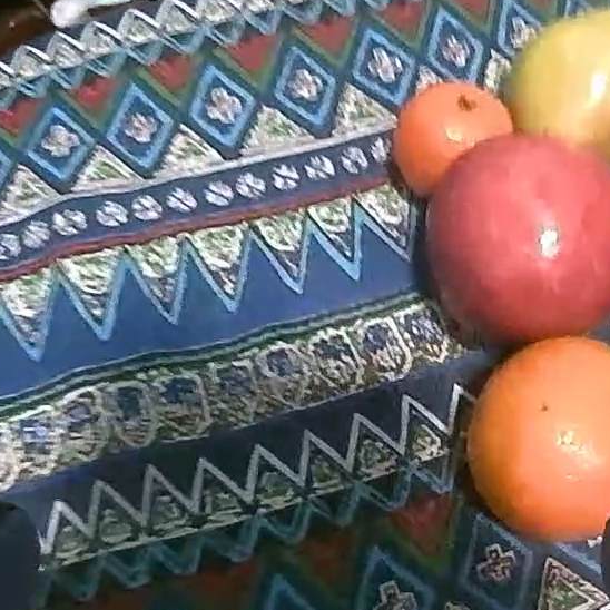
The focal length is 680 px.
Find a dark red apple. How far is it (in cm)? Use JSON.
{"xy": [533, 218], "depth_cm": 18.8}
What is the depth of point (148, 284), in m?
0.242
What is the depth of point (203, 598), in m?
0.196
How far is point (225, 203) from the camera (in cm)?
26.2
